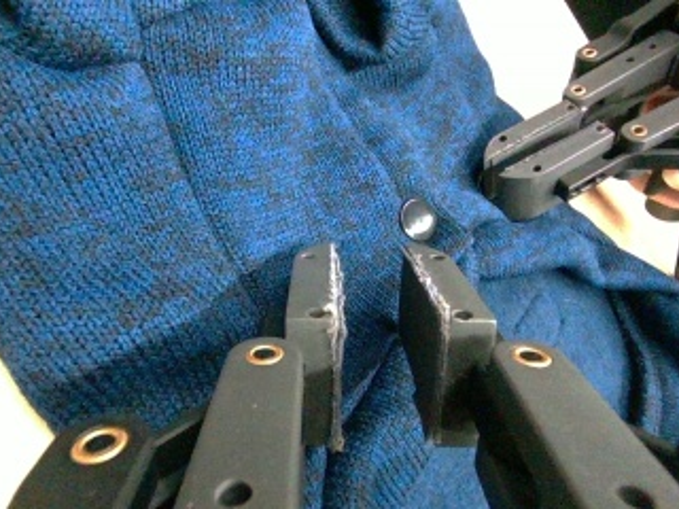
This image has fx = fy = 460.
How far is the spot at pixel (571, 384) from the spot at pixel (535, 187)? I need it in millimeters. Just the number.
109
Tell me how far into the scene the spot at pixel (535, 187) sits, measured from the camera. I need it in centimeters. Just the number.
15.9
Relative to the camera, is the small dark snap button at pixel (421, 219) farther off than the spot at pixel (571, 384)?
Yes
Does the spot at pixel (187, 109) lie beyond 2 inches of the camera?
Yes
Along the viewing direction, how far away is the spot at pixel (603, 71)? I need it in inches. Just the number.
6.8
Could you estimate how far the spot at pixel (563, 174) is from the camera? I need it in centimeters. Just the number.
16.0
